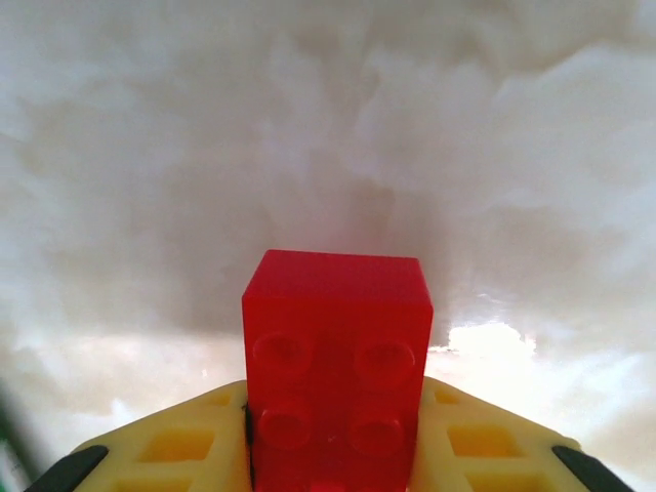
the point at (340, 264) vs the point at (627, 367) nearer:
point at (340, 264)
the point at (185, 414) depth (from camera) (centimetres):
7
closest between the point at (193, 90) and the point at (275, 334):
point at (275, 334)
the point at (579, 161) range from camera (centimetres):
9
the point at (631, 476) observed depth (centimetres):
12
